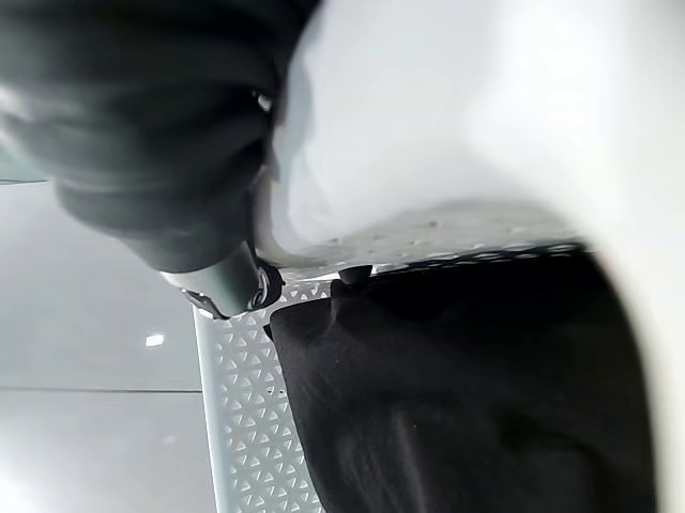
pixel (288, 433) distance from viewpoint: 8.6 inches
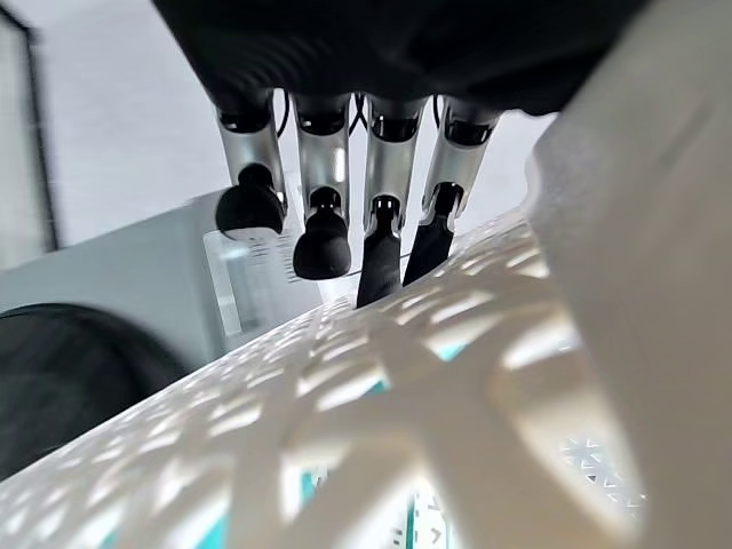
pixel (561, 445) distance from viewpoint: 3.6 inches
